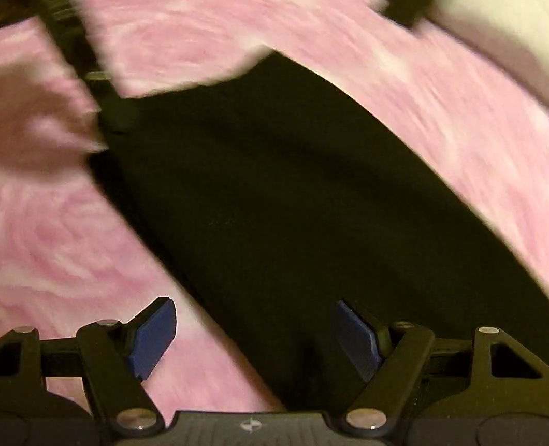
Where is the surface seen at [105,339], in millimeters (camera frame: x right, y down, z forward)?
(-41, 28, 84)

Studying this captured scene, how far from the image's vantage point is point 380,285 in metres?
0.233

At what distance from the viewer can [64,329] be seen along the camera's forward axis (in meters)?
0.180

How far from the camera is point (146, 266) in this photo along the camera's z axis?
21.3 centimetres

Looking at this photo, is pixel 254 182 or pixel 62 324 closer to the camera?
pixel 62 324

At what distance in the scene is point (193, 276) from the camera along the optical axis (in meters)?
0.210

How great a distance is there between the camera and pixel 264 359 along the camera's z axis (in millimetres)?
193

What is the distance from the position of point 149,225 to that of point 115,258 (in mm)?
29

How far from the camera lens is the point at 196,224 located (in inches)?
8.93

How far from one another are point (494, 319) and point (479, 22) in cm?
48.7

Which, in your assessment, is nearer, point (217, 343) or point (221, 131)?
point (217, 343)

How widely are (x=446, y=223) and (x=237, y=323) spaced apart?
0.567 feet

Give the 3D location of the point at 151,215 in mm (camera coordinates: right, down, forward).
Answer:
(-74, -5, 225)

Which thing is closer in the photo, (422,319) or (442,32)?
(422,319)

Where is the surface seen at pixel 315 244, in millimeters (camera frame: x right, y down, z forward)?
(25, 13, 238)

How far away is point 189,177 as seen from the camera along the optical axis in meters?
0.242

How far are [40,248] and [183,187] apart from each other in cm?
9.9

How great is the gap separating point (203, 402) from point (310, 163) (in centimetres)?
17.3

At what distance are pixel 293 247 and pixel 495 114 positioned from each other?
37.2 centimetres

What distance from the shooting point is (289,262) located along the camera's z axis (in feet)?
0.744

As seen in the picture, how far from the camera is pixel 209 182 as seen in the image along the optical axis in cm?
24.3

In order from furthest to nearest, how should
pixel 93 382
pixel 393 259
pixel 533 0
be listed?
pixel 533 0 → pixel 393 259 → pixel 93 382

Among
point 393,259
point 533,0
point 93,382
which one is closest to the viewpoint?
point 93,382
